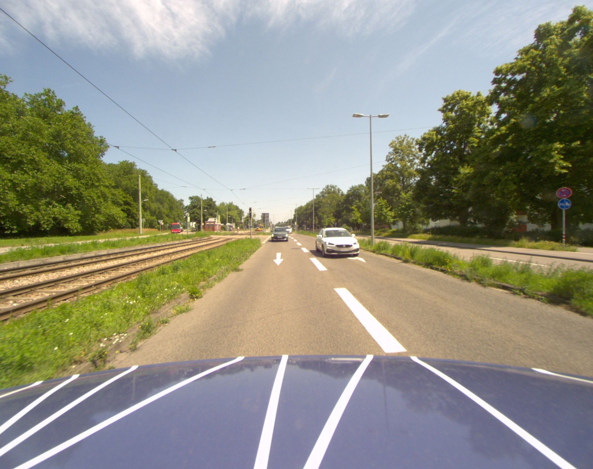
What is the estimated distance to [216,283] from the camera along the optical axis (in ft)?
24.5

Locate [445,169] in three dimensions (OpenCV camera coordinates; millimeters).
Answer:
(18385, -7991, 31737)

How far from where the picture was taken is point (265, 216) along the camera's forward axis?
5269 cm

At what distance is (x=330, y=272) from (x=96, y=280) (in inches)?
304

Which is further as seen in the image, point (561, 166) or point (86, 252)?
point (561, 166)

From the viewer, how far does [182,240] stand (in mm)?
26544

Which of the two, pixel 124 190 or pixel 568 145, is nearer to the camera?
pixel 568 145

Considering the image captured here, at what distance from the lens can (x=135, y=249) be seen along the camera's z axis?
55.4 ft

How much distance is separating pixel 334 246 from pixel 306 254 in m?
2.16

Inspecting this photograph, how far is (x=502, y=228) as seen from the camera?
23.9m

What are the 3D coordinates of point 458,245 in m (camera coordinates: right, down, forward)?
(13.24, 0.92, 21.22)

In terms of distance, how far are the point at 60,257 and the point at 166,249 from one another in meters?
5.91

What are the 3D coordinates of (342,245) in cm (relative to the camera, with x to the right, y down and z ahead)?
(239, 59, 1348)

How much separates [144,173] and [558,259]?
89993mm

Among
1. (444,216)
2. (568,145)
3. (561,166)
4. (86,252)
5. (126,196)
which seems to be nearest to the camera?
(86,252)

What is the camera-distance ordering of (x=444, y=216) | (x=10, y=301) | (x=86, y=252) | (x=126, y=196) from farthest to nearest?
1. (x=126, y=196)
2. (x=444, y=216)
3. (x=86, y=252)
4. (x=10, y=301)

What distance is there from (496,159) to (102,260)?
1111 inches

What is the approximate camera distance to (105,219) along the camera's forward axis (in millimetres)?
43331

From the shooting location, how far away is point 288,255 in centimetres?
1511

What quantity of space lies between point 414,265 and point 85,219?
152 feet

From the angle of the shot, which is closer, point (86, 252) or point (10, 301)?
point (10, 301)

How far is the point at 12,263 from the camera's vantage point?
30.1 feet

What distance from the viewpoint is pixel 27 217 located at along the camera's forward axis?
27.8 meters
